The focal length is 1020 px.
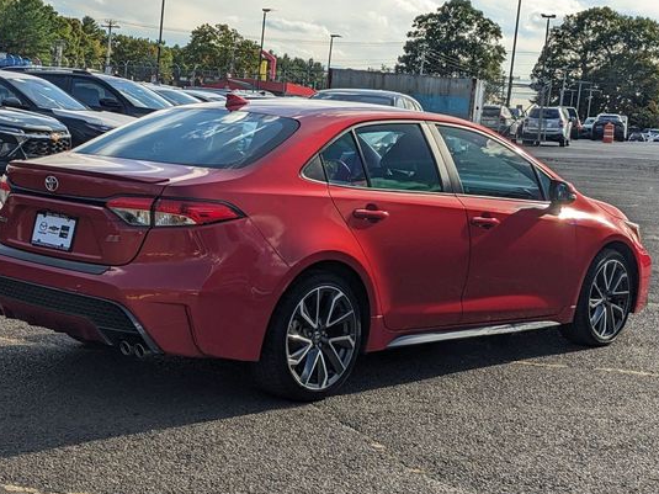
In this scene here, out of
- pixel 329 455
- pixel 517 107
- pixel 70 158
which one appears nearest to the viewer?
pixel 329 455

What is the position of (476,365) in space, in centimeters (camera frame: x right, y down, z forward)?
(88, 71, 610)

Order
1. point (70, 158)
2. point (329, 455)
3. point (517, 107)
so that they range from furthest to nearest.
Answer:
1. point (517, 107)
2. point (70, 158)
3. point (329, 455)

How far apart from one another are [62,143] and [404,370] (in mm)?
7959

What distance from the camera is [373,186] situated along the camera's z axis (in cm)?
533

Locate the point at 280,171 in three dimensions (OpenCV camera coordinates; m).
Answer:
(-0.24, -0.36, 4.93)

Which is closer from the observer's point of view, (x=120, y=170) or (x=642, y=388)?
(x=120, y=170)

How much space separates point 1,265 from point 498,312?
2.80 meters

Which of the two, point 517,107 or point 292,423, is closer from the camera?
point 292,423

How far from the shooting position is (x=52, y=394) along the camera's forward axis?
4.89 meters

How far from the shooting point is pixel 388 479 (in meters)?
4.04

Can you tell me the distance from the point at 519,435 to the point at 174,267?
1772 millimetres

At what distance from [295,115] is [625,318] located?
9.58ft

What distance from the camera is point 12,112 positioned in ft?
41.3

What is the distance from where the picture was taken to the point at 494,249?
585 centimetres

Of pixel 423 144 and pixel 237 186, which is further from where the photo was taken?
pixel 423 144

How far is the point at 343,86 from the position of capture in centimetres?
3656

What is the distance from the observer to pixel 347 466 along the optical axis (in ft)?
13.6

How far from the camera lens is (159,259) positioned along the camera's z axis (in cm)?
454

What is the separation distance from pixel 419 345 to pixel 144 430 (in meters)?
2.53

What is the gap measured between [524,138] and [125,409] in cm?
4379

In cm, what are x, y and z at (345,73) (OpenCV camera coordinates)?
(58, -627, 3675)

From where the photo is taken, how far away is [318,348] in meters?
5.03
